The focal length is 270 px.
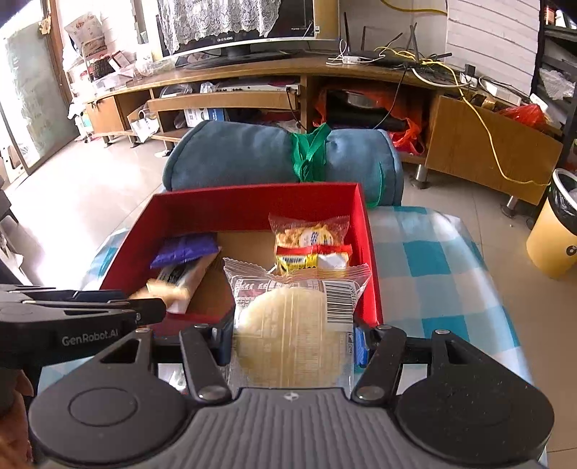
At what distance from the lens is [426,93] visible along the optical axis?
2.458 ft

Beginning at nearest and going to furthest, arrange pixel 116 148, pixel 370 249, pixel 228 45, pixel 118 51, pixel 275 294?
pixel 275 294
pixel 370 249
pixel 228 45
pixel 118 51
pixel 116 148

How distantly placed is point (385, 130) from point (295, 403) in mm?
863

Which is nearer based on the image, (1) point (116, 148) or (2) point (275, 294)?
(2) point (275, 294)

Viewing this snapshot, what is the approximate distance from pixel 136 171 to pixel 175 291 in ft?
3.744

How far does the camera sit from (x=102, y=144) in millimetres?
1486

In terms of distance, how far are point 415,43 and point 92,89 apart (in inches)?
72.80

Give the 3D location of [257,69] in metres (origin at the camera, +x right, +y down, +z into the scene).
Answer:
(-0.105, -0.571, 0.701)

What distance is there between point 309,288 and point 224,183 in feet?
0.886

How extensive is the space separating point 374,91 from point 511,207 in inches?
25.36

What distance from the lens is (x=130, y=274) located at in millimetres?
286

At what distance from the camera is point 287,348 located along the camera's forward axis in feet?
0.349

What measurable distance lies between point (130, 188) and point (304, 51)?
95.8 centimetres

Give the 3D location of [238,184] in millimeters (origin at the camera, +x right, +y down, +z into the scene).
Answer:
(-70, -90, 352)

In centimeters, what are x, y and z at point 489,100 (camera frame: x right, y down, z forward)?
(53.2, -40.3, 48.5)

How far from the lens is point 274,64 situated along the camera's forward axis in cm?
73.4

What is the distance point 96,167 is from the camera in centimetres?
124.1

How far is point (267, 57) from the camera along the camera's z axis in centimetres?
80.5

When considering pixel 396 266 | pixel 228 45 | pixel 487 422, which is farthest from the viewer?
pixel 228 45

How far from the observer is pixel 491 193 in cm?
82.5

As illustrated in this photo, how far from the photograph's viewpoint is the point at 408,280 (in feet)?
0.953

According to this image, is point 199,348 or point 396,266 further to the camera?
point 396,266

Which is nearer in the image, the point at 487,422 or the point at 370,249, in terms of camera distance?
the point at 487,422
